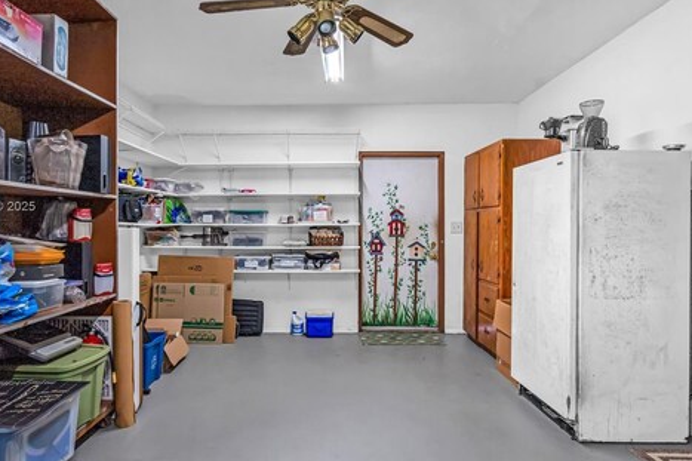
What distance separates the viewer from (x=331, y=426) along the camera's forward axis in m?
2.78

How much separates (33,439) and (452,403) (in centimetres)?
251

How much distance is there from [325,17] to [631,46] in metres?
2.42

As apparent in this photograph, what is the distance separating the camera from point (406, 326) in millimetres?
5290

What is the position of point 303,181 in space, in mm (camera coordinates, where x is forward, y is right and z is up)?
(5193, -535, 604)

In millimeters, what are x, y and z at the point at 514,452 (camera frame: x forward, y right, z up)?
(2537, 929, -1228)

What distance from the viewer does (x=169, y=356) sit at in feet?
12.1

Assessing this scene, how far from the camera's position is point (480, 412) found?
3.05m

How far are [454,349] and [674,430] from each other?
205 centimetres

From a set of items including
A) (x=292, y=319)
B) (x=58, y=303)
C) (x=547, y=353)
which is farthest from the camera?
(x=292, y=319)

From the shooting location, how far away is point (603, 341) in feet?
8.81

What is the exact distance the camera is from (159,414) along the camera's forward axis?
9.36 ft

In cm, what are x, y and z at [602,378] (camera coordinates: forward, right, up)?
(268, 149, -86)

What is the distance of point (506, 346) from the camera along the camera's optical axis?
3.78 meters

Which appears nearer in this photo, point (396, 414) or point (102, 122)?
point (102, 122)

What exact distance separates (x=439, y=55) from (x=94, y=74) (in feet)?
8.55

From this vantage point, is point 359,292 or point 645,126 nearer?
point 645,126

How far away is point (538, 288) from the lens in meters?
3.05

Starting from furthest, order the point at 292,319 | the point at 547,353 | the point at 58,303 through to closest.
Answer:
the point at 292,319
the point at 547,353
the point at 58,303

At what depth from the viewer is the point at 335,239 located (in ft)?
16.4

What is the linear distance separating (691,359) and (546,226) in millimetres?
1090

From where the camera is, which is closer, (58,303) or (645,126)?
(58,303)

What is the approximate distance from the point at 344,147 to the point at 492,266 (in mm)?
2183
